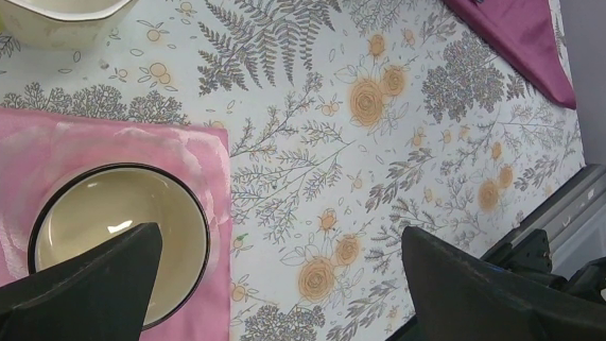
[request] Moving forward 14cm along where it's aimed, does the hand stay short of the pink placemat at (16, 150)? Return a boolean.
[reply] false
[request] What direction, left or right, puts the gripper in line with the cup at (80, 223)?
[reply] I'm going with left.
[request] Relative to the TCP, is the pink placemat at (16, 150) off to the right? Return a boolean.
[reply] false
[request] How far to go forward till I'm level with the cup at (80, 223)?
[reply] 7.1cm ahead.
